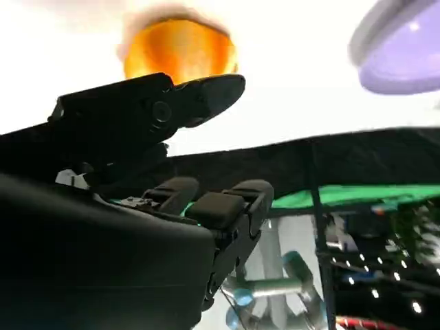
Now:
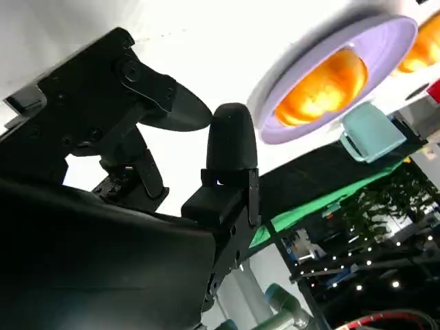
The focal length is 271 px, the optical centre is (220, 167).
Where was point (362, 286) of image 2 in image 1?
[380, 294]
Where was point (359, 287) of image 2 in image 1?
[375, 294]
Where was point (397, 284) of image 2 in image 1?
[418, 307]
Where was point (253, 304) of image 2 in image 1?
[267, 260]
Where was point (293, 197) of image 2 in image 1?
[352, 174]
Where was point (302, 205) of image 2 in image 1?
[359, 185]
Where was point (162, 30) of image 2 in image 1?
out of view
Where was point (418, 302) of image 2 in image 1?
out of view
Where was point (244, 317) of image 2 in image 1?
[256, 266]
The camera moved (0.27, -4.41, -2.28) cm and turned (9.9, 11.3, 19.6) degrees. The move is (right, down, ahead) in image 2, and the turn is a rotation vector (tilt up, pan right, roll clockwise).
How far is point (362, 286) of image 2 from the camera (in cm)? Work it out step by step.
In image 1: (380, 294)
Lens distortion: small
Without the rotation = (380, 294) rotated by (-9.9, -11.3, -19.6) degrees = (363, 285)
Disparity in x = 363 - 362 = 1 px, too small to triangulate
Depth ≈ 459.7 cm
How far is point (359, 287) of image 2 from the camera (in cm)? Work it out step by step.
In image 1: (375, 294)
Lens distortion: small
Without the rotation = (375, 294) rotated by (-9.9, -11.3, -19.6) degrees = (359, 287)
Disparity in x = 359 - 359 = 0 px, too small to triangulate
Depth ≈ 460.9 cm
